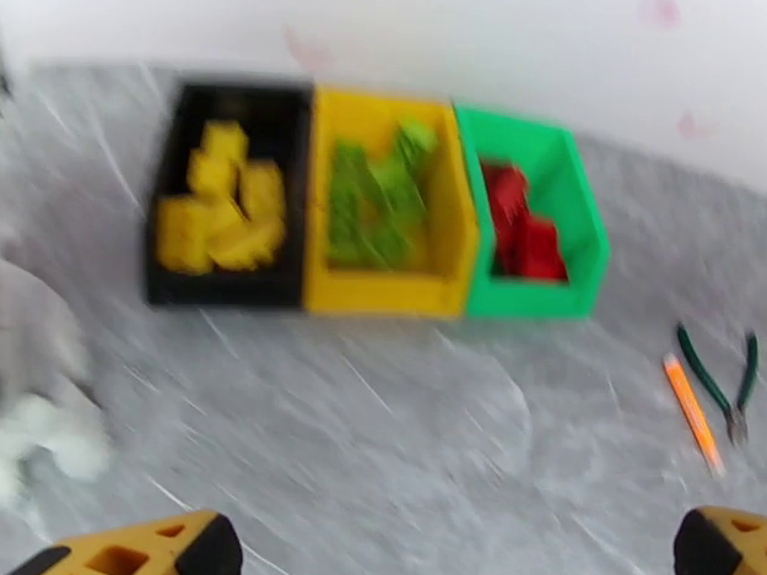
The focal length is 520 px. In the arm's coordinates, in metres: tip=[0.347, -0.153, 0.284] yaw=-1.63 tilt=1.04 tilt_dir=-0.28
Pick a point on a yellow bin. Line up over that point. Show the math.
Yellow bin: at (378, 298)
Where the gripper would land: (324, 549)
Gap right in the image ≈ 0.020 m
Gap up in the image ≈ 0.179 m
Image right, in the arm's axes = (cos(yaw), sin(yaw)) = (cos(-1.63), sin(-1.63)) = (-0.059, -0.998)
Image up, in the arm's axes = (-sin(yaw), cos(yaw)) = (0.998, -0.059)
Move = gap right * image right + gap up * image up = 0.020 * (-0.059, -0.998) + 0.179 * (0.998, -0.059) = (0.177, -0.031) m
New position = tip + move = (0.347, -0.153) + (0.177, -0.031) = (0.524, -0.184) m
Length of the move = sqrt(0.177^2 + (-0.031)^2) = 0.180 m
Lined up before moving (within 0.02 m)? 0.180 >= 0.02, so no
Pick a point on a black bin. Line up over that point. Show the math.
Black bin: at (223, 291)
Where the gripper would land: (324, 549)
Gap right in the image ≈ -0.091 m
Gap up in the image ≈ 0.163 m
Image right, in the arm's axes = (cos(yaw), sin(yaw)) = (cos(-1.63), sin(-1.63)) = (-0.059, -0.998)
Image up, in the arm's axes = (-sin(yaw), cos(yaw)) = (0.998, -0.059)
Move = gap right * image right + gap up * image up = -0.091 * (-0.059, -0.998) + 0.163 * (0.998, -0.059) = (0.168, 0.081) m
New position = tip + move = (0.347, -0.153) + (0.168, 0.081) = (0.515, -0.072) m
Length of the move = sqrt(0.168^2 + 0.081^2) = 0.187 m
Lined up before moving (within 0.02 m)? 0.187 >= 0.02, so no
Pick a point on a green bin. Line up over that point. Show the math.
Green bin: at (529, 300)
Where the gripper would land: (324, 549)
Gap right in the image ≈ 0.142 m
Gap up in the image ≈ 0.199 m
Image right, in the arm's axes = (cos(yaw), sin(yaw)) = (cos(-1.63), sin(-1.63)) = (-0.059, -0.998)
Image up, in the arm's axes = (-sin(yaw), cos(yaw)) = (0.998, -0.059)
Move = gap right * image right + gap up * image up = 0.142 * (-0.059, -0.998) + 0.199 * (0.998, -0.059) = (0.190, -0.153) m
New position = tip + move = (0.347, -0.153) + (0.190, -0.153) = (0.537, -0.306) m
Length of the move = sqrt(0.190^2 + (-0.153)^2) = 0.244 m
Lined up before moving (within 0.02 m)? 0.244 >= 0.02, so no
